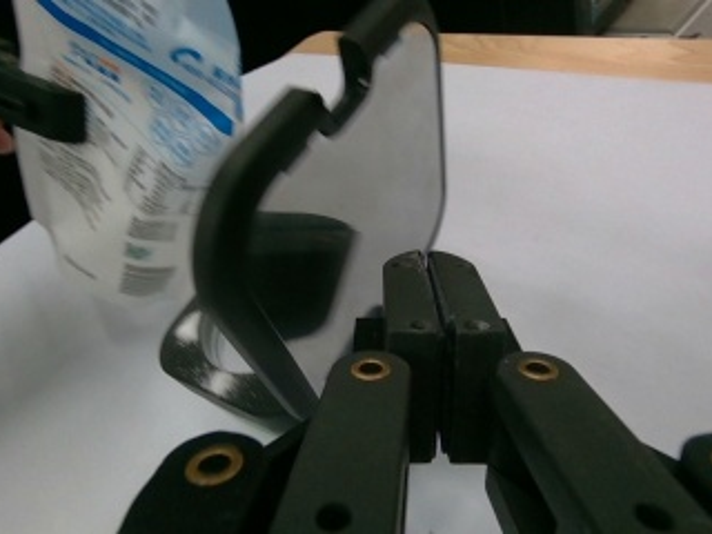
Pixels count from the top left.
| larger camera distance pixel column 94, row 455 or pixel column 43, row 388 | pixel column 43, row 388 |
| sensor-to-pixel column 655, row 136 distance (mm) | 256 |
| est. distance pixel column 81, row 194 to pixel column 85, row 279 (mm) | 49 |
| front-most of pixel column 495, row 38, pixel column 606, row 181 | pixel column 606, row 181 |
